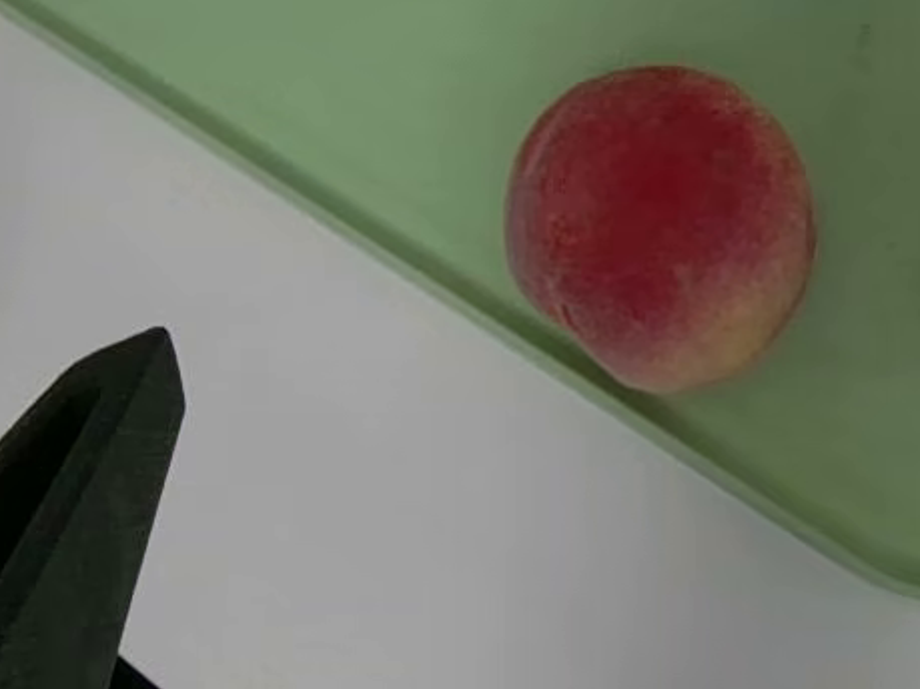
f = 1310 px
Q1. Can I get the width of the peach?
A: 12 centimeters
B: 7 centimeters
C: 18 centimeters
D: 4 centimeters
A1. B

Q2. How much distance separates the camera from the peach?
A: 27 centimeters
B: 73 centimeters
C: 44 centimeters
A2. A

